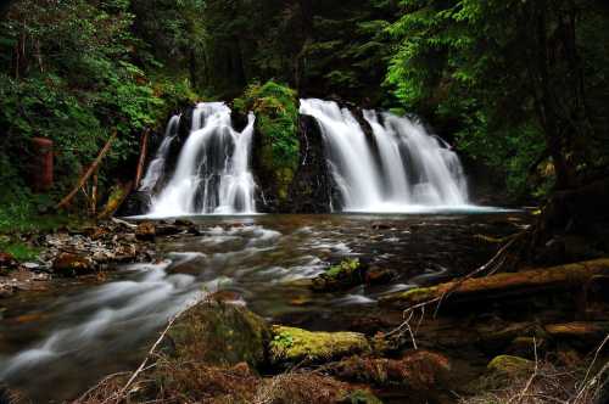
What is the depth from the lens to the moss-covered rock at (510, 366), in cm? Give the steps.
Opposite edges: (489, 361), (532, 370)
True span parallel to the image plane ≈ 31.8 cm
Apparent span = √((532 − 489)² + (370 − 361)²) = 44 px
Focal length ≈ 400 px
Distance = focal length × true span / apparent span = 400 × 31.8 / 44 = 289.1 cm
